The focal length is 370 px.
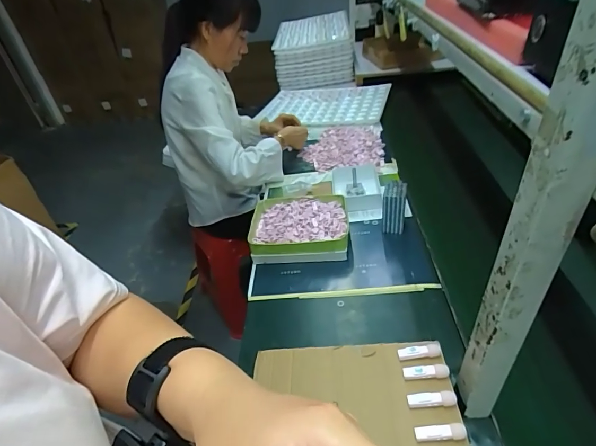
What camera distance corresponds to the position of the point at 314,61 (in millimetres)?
1601

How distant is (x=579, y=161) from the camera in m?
0.293

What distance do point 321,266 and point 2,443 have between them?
719 millimetres

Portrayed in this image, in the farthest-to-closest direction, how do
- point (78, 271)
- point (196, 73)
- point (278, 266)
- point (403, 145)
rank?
point (403, 145), point (196, 73), point (278, 266), point (78, 271)

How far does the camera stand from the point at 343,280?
2.716ft

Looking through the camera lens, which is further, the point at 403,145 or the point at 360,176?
the point at 403,145

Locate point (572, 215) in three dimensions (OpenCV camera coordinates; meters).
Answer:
(0.237, -0.006, 0.326)

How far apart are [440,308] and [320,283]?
0.250 metres

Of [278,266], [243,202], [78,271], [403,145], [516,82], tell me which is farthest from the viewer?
[403,145]

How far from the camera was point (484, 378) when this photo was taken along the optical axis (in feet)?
1.635

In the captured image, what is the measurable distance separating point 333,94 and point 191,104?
741mm

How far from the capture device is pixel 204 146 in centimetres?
107.2

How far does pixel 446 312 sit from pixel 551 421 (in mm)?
230

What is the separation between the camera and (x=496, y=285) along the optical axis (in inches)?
16.31

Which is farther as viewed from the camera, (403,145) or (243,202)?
(403,145)

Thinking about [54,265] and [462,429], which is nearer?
[54,265]

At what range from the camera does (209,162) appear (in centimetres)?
111.7

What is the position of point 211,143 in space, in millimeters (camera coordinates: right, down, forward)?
(-245, -224, 1056)

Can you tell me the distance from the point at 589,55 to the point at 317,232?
0.651 metres

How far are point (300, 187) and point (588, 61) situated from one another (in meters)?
0.851

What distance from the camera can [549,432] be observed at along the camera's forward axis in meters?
0.616

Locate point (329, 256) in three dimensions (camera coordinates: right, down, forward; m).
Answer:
(0.072, 0.075, 0.856)

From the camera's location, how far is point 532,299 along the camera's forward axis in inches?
15.54
